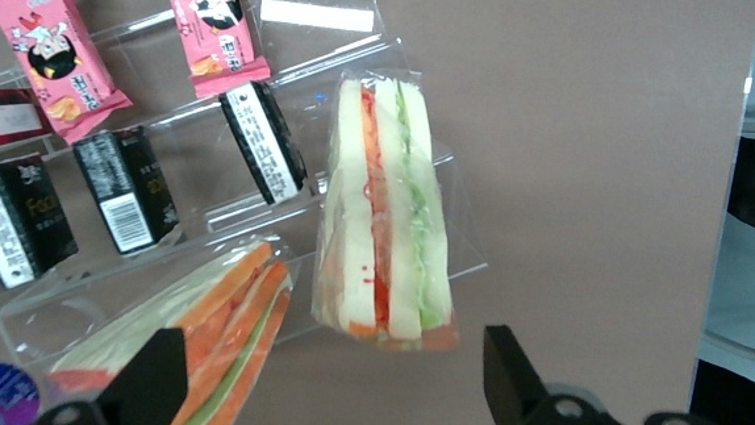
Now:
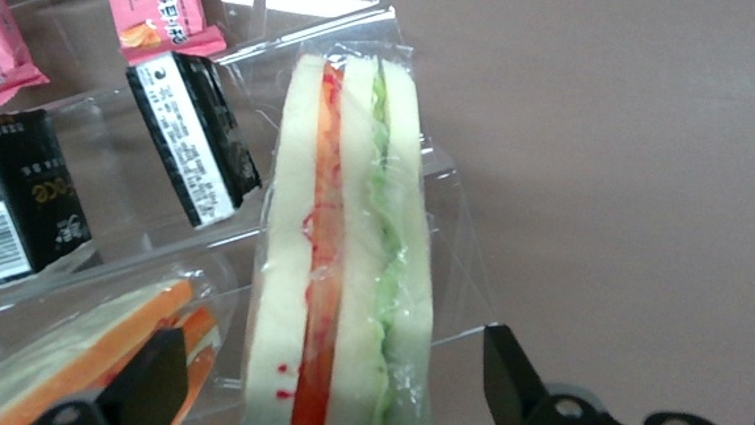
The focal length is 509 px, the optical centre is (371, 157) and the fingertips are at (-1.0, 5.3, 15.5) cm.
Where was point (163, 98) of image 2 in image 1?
[246, 114]
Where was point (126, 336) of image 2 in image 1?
[239, 276]
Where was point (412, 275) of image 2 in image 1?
[433, 218]
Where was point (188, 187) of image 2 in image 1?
[265, 176]
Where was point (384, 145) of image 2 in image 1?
[407, 139]
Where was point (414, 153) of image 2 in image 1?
[427, 143]
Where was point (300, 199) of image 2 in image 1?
[359, 174]
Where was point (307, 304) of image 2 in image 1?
[373, 234]
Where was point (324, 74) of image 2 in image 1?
[362, 93]
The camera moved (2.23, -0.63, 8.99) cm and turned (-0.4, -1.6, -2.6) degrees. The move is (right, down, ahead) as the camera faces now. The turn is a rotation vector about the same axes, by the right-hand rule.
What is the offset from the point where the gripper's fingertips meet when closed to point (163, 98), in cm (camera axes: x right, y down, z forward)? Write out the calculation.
Match in image 1: (246, 114)
Lens distortion: small
Without the rotation = (246, 114) rotated by (0.4, 1.6, 2.6) degrees = (263, 105)
Disparity in x = 263 - 163 = 100 px
Pixels from centre = 263 - 371 = -108 px
Depth = (focal length * move right - pixels from centre * move ahead) / disparity = (509 * 2.23 - (-108) * 8.99) / 100 = (1135.07 - (-970.92)) / 100 = 2105.99 / 100 = 21.1 cm
Right of the camera = (x - centre x) * depth / focal length = (163 - 371) * 21.1 / 509 = -8.6 cm
Down from the camera = (y - centre y) * depth / focal length = (98 - 157) * 21.1 / 509 = -2.4 cm
Offset = (right, down, depth) - fingertips = (-8.6, -2.4, 21.1) - (-1.0, 5.3, 15.5) = (-7.6, -7.7, 5.6) cm
Would closing now pinch that exact spot? no
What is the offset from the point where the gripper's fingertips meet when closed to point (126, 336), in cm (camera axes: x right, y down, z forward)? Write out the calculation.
Match in image 1: (239, 276)
Lens distortion: small
Without the rotation = (239, 276) rotated by (0.4, 1.6, 2.6) degrees = (249, 266)
Disparity in x = 249 - 126 = 123 px
Pixels from centre = 249 - 371 = -122 px
Depth = (focal length * move right - pixels from centre * move ahead) / disparity = (509 * 2.23 - (-122) * 8.99) / 123 = (1135.07 - (-1096.78)) / 123 = 2231.85 / 123 = 18.1 cm
Right of the camera = (x - centre x) * depth / focal length = (126 - 371) * 18.1 / 509 = -8.7 cm
Down from the camera = (y - centre y) * depth / focal length = (336 - 157) * 18.1 / 509 = 6.4 cm
Offset = (right, down, depth) - fingertips = (-8.7, 6.4, 18.1) - (-1.0, 5.3, 15.5) = (-7.7, 1.1, 2.6) cm
Would closing now pinch that exact spot? no
